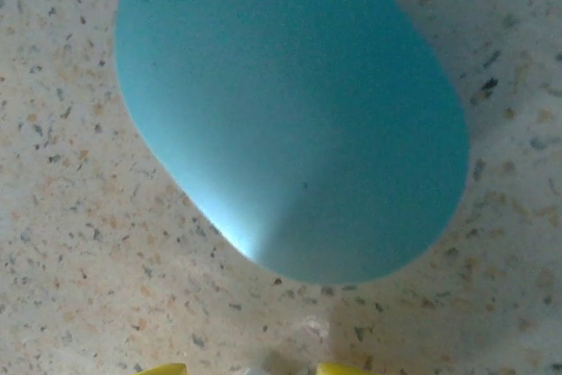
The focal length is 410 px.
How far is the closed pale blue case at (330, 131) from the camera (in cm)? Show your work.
Real size ~ 6.6 cm
Edges: (137, 131), (466, 131)
Size in the image = 466 - 137 = 329 px
Distance = focal length * real size / size in the image = 410 * 6.6 / 329 = 8.2 cm
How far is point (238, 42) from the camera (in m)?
0.08
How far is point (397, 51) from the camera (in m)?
0.07
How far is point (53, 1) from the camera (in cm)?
9.0
